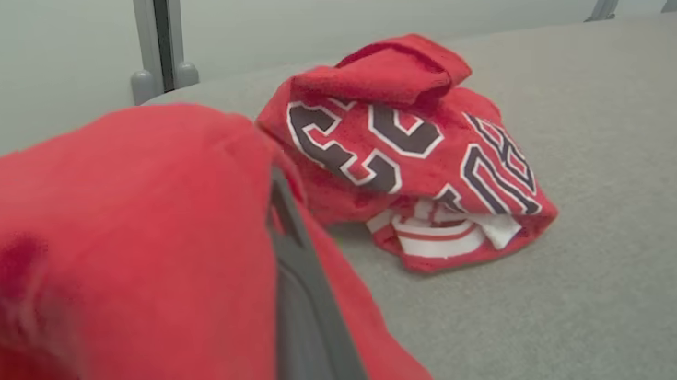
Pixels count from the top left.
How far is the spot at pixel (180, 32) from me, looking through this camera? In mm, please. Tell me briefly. Relative to the camera, the spot at pixel (180, 32) sits at a depth of 700mm.
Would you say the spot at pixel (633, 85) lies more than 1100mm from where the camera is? No
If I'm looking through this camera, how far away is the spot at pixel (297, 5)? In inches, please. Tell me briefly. The camera is separated from the spot at pixel (297, 5) by 30.7in.
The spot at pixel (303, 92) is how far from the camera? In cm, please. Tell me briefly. The depth of the spot at pixel (303, 92) is 25.7cm.
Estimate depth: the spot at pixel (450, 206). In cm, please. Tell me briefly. The spot at pixel (450, 206) is at a depth of 26.4cm.
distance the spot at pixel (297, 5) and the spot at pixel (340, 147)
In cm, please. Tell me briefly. distance from the spot at pixel (297, 5) to the spot at pixel (340, 147) is roughly 61.1cm
